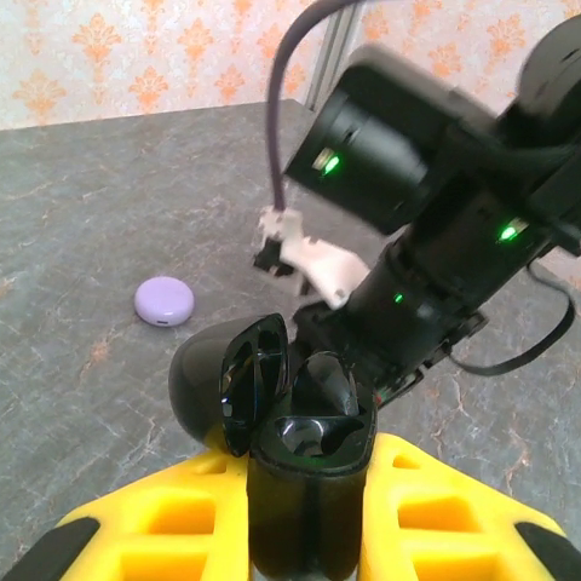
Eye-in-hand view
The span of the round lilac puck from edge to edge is 2 inches.
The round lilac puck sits 16 inches from the camera.
